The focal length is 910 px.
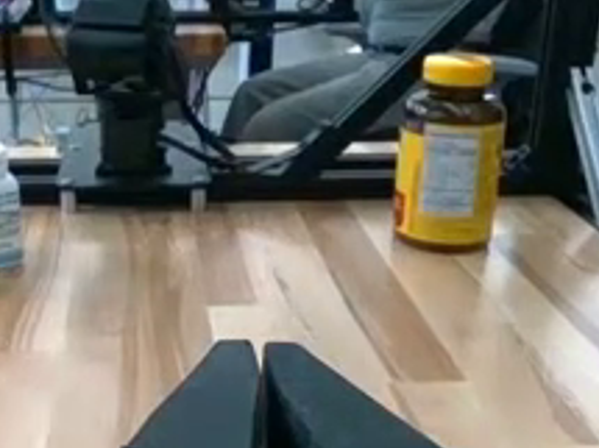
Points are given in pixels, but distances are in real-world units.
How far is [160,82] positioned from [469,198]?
0.260 metres

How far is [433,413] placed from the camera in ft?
1.532

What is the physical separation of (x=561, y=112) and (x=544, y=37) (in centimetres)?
6.4

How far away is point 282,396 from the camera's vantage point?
0.089m

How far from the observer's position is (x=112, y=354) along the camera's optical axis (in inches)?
19.95

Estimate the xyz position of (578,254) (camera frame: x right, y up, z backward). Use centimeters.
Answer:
(19.9, -2.2, -68.2)

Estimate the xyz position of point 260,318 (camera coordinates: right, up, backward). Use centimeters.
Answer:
(-2.6, -5.8, -55.8)

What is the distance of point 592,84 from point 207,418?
2.437 feet

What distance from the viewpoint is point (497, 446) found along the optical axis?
0.440 m

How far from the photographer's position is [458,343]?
53.8 cm

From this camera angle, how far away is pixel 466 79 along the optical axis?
2.107 feet

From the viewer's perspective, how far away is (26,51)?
1.656 metres

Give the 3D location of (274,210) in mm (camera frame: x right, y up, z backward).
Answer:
(-23, 11, -739)

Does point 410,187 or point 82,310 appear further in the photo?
point 410,187

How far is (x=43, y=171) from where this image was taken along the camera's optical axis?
2.531 feet

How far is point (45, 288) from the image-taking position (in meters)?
0.582

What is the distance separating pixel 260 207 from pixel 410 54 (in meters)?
0.174

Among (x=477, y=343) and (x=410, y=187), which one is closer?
(x=477, y=343)

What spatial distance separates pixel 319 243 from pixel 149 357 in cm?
20.7

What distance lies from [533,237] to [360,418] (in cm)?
64.8
